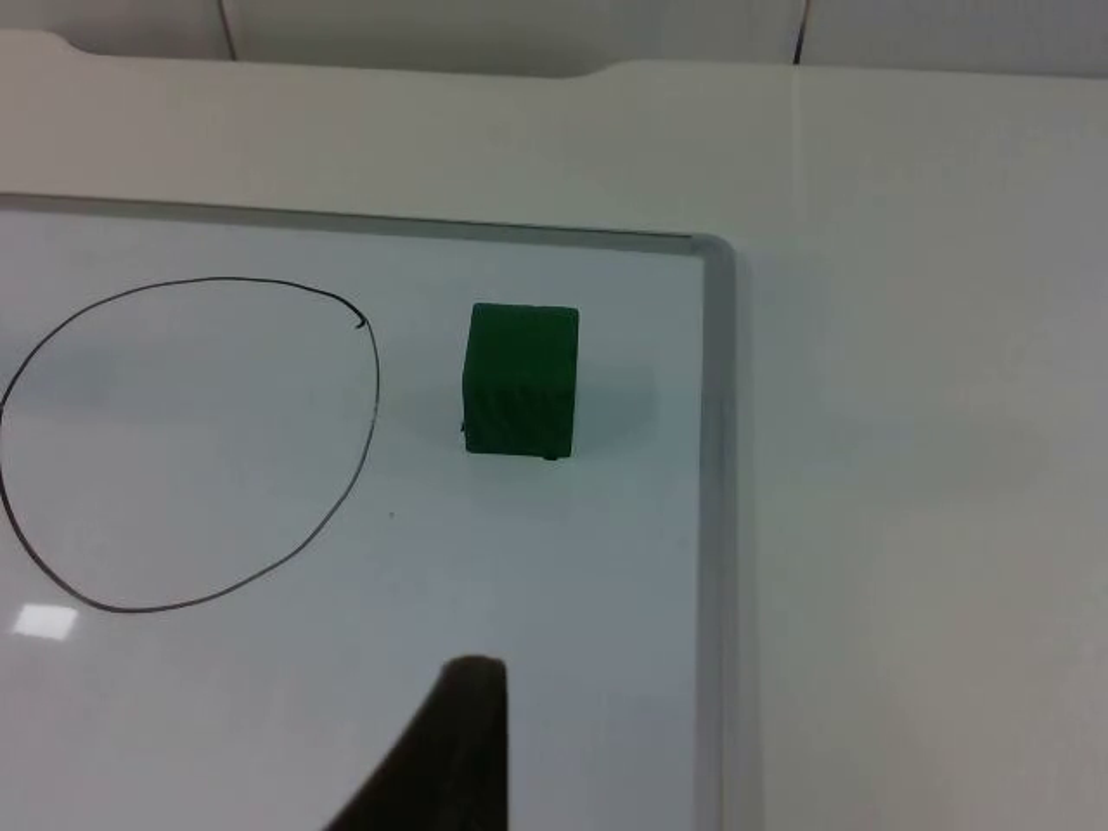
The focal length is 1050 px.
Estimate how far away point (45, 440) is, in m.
0.493
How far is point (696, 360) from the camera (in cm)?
52.9
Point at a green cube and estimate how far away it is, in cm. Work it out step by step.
Pixel: (520, 381)
Opposite edges: (516, 454), (523, 306)
Size in the image = √((523 − 516)² + (454 − 306)²) = 148 px
Physical size ≈ 6.7 cm
Depth = focal length × physical size / size in the image = 1050 × 6.7 / 148 = 47.5 cm
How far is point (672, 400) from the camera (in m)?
0.510
